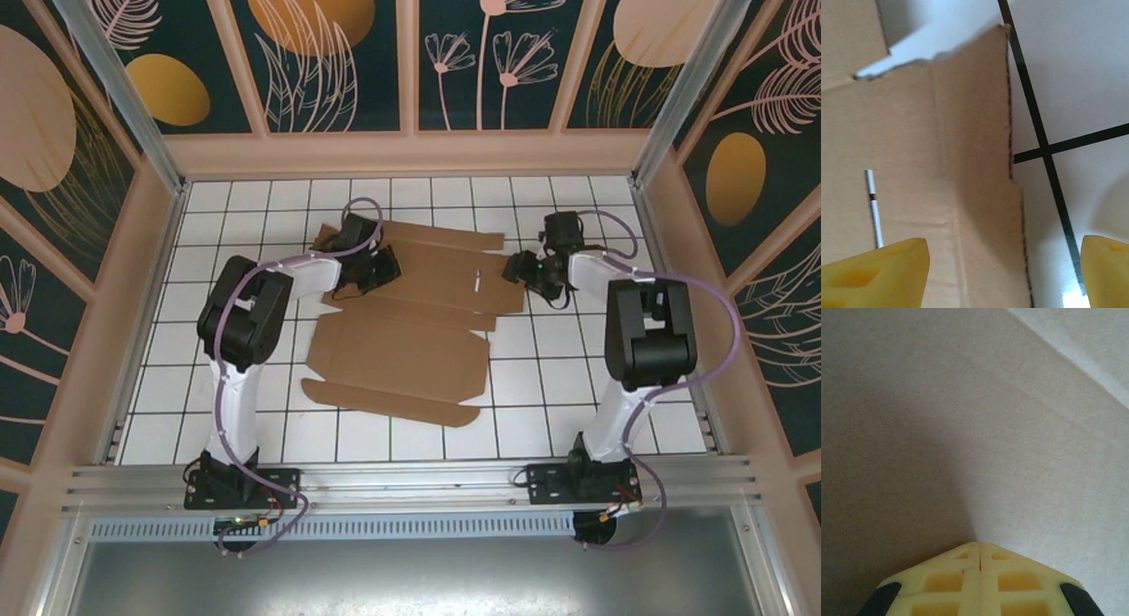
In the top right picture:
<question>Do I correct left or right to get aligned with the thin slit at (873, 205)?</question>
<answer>left</answer>
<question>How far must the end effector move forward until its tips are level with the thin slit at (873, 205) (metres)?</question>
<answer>roughly 0.055 m</answer>
